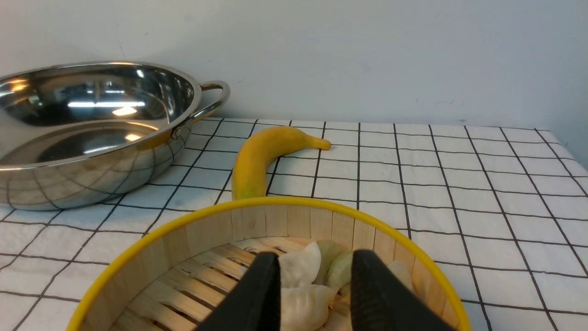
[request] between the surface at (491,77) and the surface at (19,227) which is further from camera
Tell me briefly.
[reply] I'd go with the surface at (491,77).
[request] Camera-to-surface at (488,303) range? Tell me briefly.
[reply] About 0.323m.
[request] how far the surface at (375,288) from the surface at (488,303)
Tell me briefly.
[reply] Close to 0.274m.
